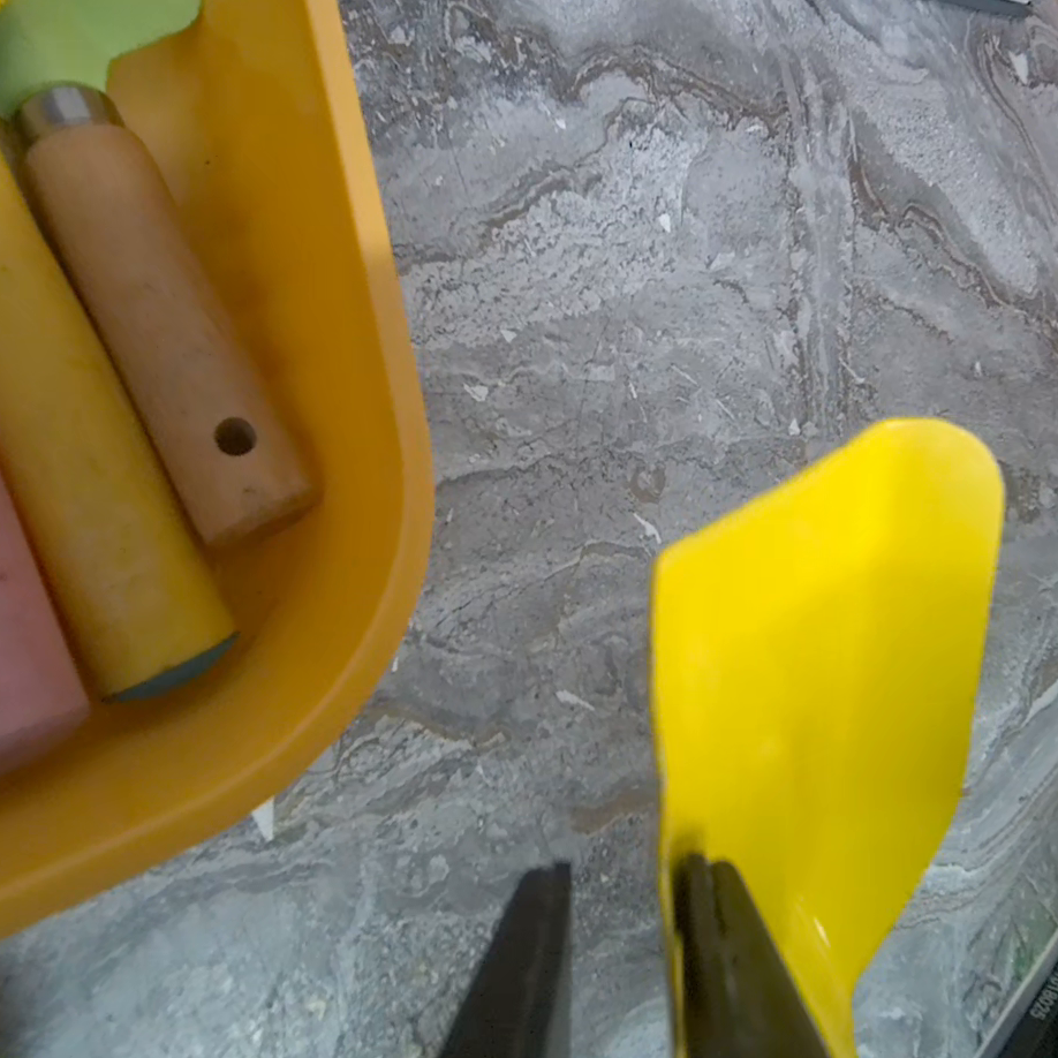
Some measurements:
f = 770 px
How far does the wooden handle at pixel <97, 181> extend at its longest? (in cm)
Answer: 8.0 cm
